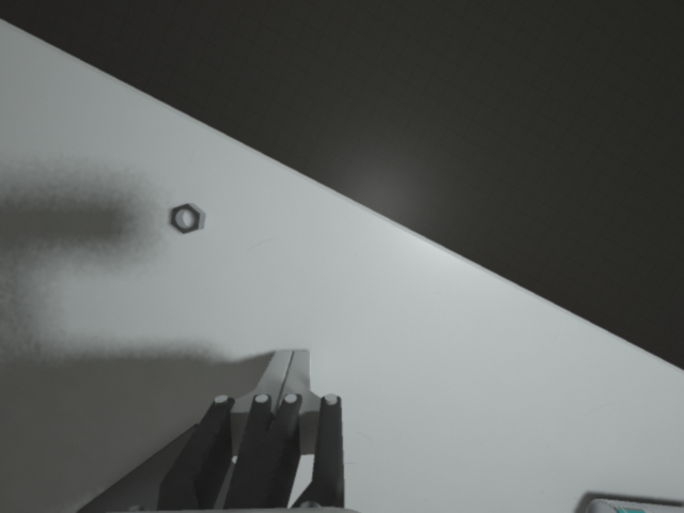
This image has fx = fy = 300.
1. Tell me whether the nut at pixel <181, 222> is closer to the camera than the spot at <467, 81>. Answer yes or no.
yes
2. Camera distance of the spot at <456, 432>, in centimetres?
roughly 17.1 centimetres
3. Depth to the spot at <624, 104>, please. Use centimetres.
roughly 83.0 centimetres
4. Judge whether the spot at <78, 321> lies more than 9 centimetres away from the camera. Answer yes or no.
yes
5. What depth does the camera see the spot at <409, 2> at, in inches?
roughly 30.5 inches
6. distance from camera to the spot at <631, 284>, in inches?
roughly 35.9 inches
